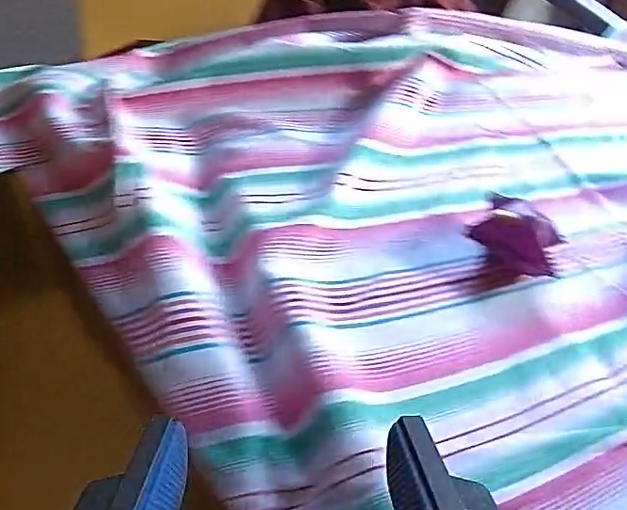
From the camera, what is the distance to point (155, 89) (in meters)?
0.421

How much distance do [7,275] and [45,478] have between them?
0.425ft

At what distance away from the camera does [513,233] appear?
313mm

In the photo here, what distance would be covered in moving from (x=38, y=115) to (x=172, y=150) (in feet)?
0.364

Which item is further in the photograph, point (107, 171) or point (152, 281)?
point (107, 171)

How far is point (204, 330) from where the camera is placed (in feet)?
0.871

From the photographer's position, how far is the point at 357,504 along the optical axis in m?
0.211

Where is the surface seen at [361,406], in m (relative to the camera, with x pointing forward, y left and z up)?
(0.245, -0.021, -0.065)

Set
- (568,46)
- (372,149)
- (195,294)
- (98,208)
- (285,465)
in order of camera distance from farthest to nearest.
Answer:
(568,46) > (372,149) > (98,208) > (195,294) > (285,465)

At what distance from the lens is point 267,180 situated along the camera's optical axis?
36.4 centimetres

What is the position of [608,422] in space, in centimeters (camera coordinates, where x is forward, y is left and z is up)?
(25.9, -15.1, -8.4)

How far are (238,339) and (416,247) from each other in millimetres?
123

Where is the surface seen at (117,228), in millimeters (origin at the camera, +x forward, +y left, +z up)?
(312, 110, 16)

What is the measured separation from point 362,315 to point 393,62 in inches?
9.88

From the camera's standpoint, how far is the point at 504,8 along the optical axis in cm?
131.3

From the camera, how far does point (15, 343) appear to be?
0.266 metres

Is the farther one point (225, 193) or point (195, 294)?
point (225, 193)

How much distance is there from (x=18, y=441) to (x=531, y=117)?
454 mm

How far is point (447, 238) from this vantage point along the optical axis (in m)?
0.346

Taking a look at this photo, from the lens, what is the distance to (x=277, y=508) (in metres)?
0.221

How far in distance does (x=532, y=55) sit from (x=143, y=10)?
619 millimetres

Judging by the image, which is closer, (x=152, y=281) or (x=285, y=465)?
(x=285, y=465)

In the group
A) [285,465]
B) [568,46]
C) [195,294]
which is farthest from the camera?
[568,46]
